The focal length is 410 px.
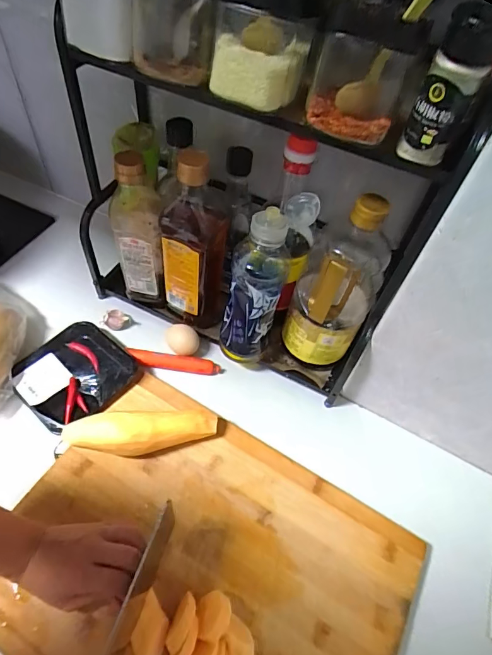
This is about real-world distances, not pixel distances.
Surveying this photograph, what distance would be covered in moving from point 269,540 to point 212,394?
0.218m

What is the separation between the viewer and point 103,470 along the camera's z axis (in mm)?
487

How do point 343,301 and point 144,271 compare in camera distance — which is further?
point 144,271

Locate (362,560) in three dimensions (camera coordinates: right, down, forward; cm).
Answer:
(12.9, 25.7, 45.3)

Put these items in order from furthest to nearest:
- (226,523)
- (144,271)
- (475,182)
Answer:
(144,271) → (226,523) → (475,182)

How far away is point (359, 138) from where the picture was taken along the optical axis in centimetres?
33.8

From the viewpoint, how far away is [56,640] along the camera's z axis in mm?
391

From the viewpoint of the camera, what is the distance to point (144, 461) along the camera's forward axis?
1.621ft

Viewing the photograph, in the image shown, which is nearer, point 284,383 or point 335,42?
point 335,42

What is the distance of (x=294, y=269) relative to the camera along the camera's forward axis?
548 millimetres

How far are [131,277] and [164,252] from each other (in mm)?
81

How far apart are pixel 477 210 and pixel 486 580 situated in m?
0.427

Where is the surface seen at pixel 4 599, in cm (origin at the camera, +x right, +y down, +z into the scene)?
(-24.0, 27.1, 40.7)

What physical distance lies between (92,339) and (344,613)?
45.8 centimetres

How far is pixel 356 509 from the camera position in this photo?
48.9cm

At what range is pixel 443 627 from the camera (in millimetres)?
454

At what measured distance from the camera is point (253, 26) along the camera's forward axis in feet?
1.095

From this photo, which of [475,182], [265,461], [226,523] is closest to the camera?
[475,182]

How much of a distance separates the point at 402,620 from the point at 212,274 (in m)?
0.492

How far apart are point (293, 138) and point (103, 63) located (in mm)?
197

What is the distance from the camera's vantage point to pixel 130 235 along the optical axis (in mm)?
516

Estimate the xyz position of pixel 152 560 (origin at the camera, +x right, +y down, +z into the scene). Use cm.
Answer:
(-9.4, 23.7, 41.6)
